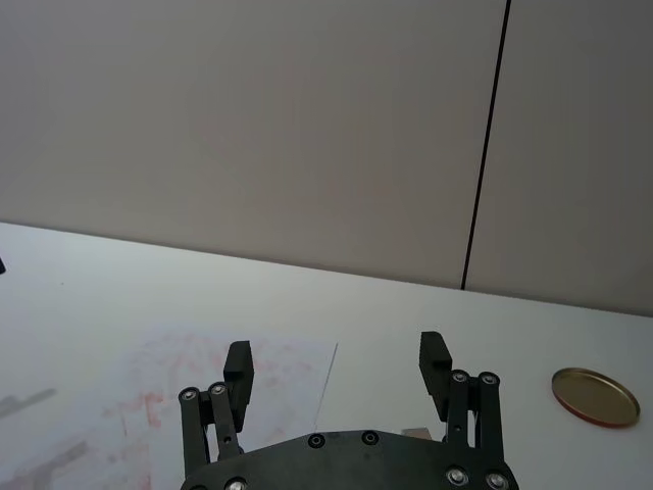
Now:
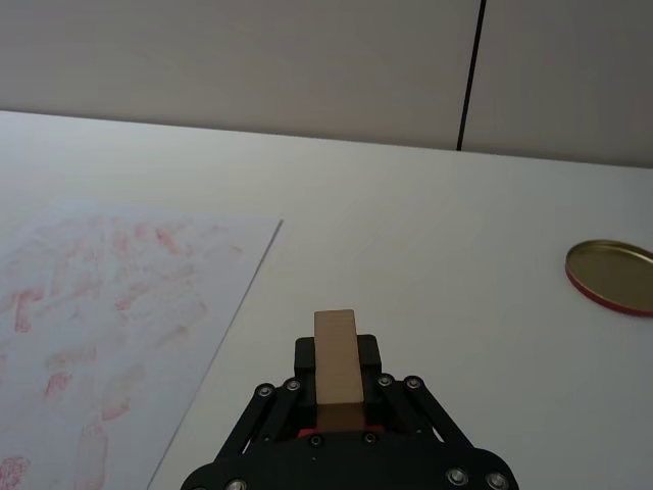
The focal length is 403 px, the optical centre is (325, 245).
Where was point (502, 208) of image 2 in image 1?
[501, 339]
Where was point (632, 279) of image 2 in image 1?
[599, 398]
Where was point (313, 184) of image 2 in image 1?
[355, 314]
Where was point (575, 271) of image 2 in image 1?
[559, 390]
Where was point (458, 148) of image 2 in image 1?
[462, 287]
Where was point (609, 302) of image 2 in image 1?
[585, 416]
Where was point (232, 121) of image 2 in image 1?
[283, 257]
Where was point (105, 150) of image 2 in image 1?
[183, 276]
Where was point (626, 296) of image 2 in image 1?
[597, 412]
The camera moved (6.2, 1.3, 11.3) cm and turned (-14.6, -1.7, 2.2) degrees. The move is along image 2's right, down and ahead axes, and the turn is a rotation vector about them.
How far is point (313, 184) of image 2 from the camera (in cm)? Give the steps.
Same point in image 1: (355, 314)
Lens distortion: small
Without the rotation = (355, 314) rotated by (14.6, 1.7, -2.2) degrees = (367, 209)
Parallax in x = 367 - 313 = 54 px
Pixels from centre = 367 - 325 = 42 px
Depth = (focal length * move right - pixels from centre * move ahead) / parallax = (403 * 6.2 - 42 * 11.3) / 54 = (2498.6 - 474.6) / 54 = 2024 / 54 = 37.5 cm
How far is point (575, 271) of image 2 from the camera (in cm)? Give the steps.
Same point in image 1: (559, 390)
Lens distortion: small
Without the rotation = (559, 390) rotated by (14.6, 1.7, -2.2) degrees = (566, 274)
Parallax in x = 566 - 575 = -9 px, too small to triangulate
Depth by eye ~ 26.2 cm
